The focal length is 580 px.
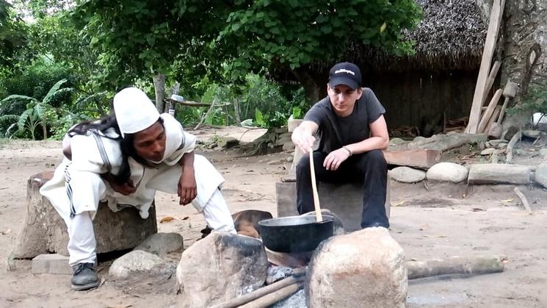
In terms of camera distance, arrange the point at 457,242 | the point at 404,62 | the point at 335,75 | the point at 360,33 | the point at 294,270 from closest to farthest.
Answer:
the point at 294,270 < the point at 335,75 < the point at 457,242 < the point at 360,33 < the point at 404,62

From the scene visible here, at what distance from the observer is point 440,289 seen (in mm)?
2670

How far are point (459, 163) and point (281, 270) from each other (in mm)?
4697

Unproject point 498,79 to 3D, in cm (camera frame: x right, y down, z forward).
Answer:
(337, -112, 873)

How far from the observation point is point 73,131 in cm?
296

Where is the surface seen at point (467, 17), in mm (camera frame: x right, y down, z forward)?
(3160, -2227, 9516)

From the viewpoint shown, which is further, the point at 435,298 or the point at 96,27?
the point at 96,27

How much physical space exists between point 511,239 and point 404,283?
1984 millimetres

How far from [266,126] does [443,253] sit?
13.5 m

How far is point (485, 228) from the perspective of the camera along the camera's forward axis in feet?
13.8

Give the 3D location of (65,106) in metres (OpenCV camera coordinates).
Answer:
(-6.69, -1.51, 18.78)

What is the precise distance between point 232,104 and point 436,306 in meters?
21.3

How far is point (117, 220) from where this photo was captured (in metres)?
3.38

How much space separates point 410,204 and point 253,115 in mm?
18638

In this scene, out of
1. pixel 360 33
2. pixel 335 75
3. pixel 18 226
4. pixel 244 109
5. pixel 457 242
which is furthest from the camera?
pixel 244 109

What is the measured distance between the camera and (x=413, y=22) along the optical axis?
28.6ft

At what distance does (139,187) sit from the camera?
3.15m

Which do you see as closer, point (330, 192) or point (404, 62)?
point (330, 192)

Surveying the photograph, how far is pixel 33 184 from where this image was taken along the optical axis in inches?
134

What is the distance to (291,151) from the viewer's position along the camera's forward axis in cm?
993

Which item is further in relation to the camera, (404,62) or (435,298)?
(404,62)

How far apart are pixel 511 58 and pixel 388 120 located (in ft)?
11.4

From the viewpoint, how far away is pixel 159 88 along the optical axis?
15.1 meters
